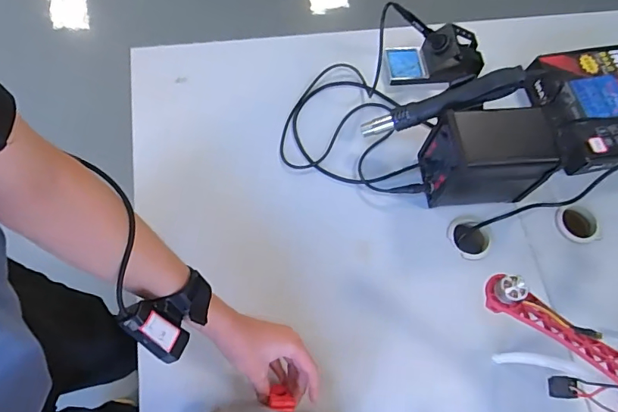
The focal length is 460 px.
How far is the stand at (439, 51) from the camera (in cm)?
80.2
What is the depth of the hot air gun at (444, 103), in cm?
68.1
